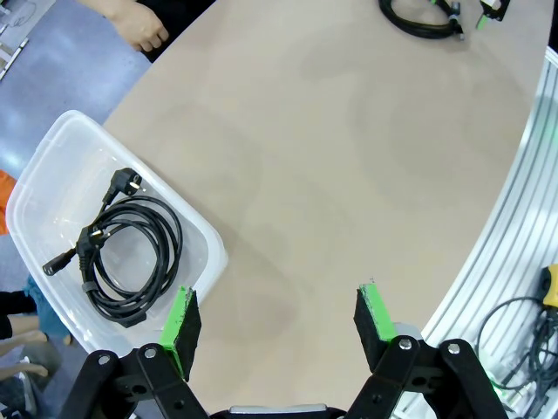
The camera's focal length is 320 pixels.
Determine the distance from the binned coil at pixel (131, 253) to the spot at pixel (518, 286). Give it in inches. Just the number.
27.5

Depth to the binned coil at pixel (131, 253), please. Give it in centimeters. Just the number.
42.3

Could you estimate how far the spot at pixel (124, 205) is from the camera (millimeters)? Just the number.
407

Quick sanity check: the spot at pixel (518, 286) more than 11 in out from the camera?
Yes.

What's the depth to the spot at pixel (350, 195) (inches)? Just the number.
16.2

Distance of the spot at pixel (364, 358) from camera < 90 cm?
Yes.

